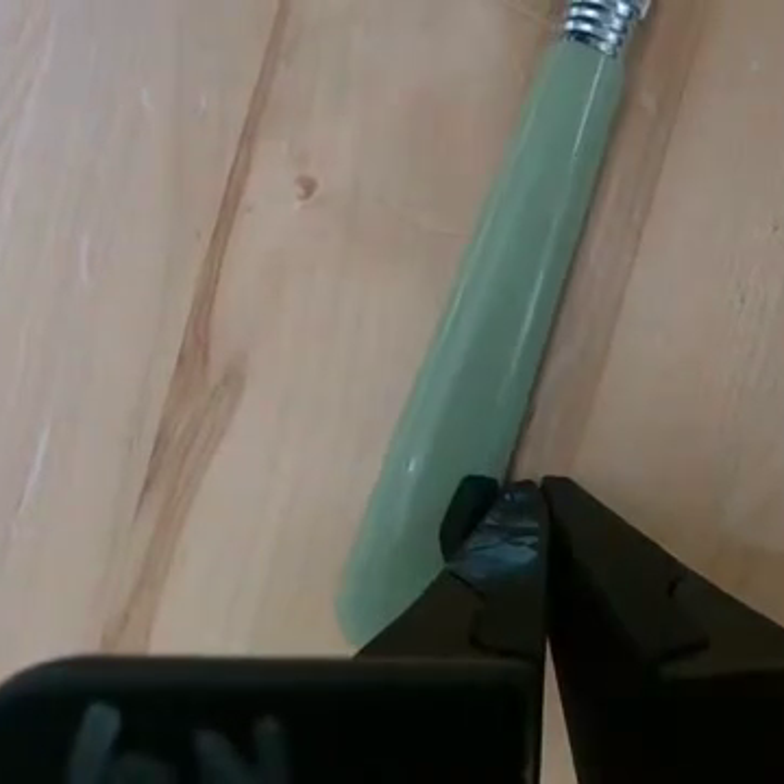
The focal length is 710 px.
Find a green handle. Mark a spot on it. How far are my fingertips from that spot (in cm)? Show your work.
Where the fingertips would meet: pixel (539, 520), depth ≈ 11.0 cm
Green handle: pixel (471, 395), depth ≈ 10.1 cm
Forward = object depth − fingertip depth = 10.1 − 11.0 = -0.9 cm
Right of the fingertips ≈ -1.0 cm
Down from the fingertips ≈ -1.9 cm
Total distance = √(forward² + right² + down²) = √((-0.9)² + (-1.0)² + (-1.9)²) = 2.3 cm
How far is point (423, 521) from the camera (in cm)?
10.2
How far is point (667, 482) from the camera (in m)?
0.097
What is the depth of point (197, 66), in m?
0.119
